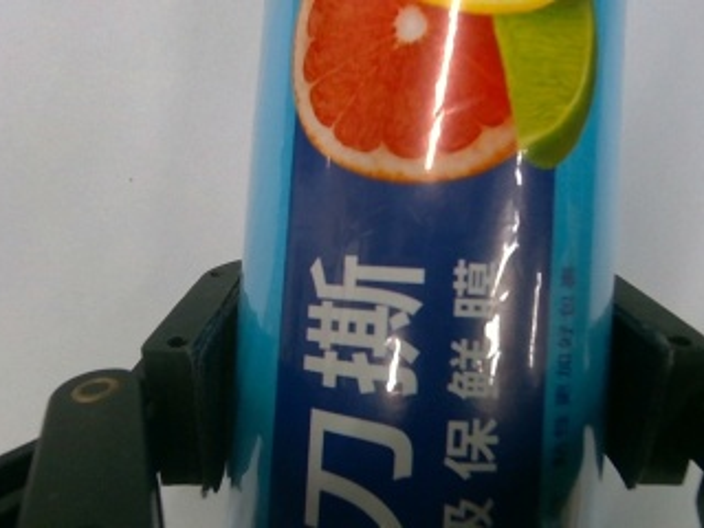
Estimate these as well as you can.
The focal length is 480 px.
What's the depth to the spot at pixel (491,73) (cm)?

That's 5.4 centimeters.

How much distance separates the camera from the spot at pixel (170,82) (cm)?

Looks like 11.3 centimeters.

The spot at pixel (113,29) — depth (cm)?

Approximately 11.4 centimeters.

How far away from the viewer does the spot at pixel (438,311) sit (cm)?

About 5.4 centimeters from the camera.

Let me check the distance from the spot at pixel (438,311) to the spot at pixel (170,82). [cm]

roughly 9.3 centimeters

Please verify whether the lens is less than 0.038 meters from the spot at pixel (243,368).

No

